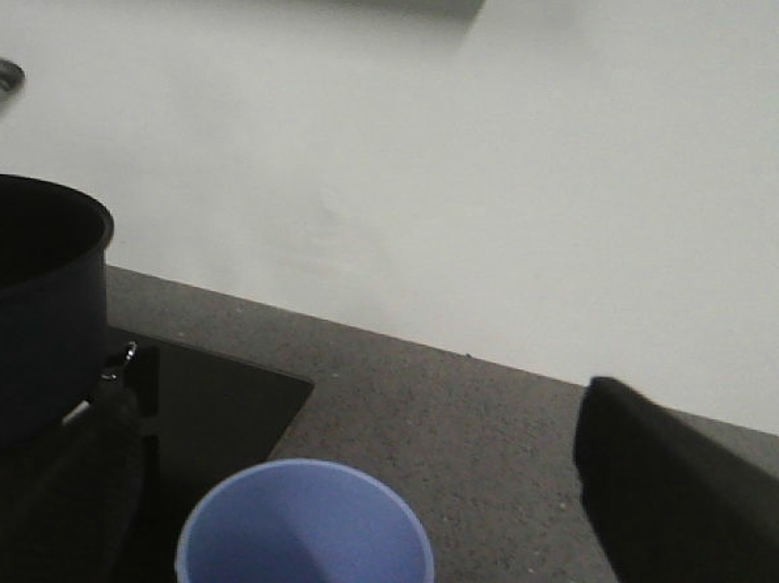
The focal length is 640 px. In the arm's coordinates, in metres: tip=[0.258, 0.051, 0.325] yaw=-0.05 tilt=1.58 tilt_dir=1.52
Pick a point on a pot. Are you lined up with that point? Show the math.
Pot: at (22, 307)
Where the gripper would land if lowered straight down: below the picture
Gap right in the picture: about -0.140 m
Gap up in the picture: about 0.154 m
Picture right, in the arm's axes = (cos(yaw), sin(yaw)) = (cos(-0.05), sin(-0.05)) = (0.999, -0.050)
Picture up, in the arm's axes = (-sin(yaw), cos(yaw)) = (0.050, 0.999)
Move = gap right * picture right + gap up * picture up = -0.140 * (0.999, -0.050) + 0.154 * (0.050, 0.999) = (-0.132, 0.161) m
New position = tip + move = (0.258, 0.051) + (-0.132, 0.161) = (0.126, 0.212) m
Distance to move = sqrt((-0.132)^2 + 0.161^2) = 0.208 m
Lined up (within 0.02 m)? 0.208 >= 0.02, so no
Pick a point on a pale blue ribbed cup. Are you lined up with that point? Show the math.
Pale blue ribbed cup: at (297, 520)
Where the gripper would land if lowered straight down: below the picture
Gap right in the picture: about -0.015 m
Gap up in the picture: about 0.108 m
Picture right, in the arm's axes = (cos(yaw), sin(yaw)) = (cos(-0.05), sin(-0.05)) = (0.999, -0.050)
Picture up, in the arm's axes = (-sin(yaw), cos(yaw)) = (0.050, 0.999)
Move = gap right * picture right + gap up * picture up = -0.015 * (0.999, -0.050) + 0.108 * (0.050, 0.999) = (-0.010, 0.109) m
New position = tip + move = (0.258, 0.051) + (-0.010, 0.109) = (0.248, 0.160) m
Distance to move = sqrt((-0.010)^2 + 0.109^2) = 0.109 m
Lined up (within 0.02 m)? 0.109 >= 0.02, so no
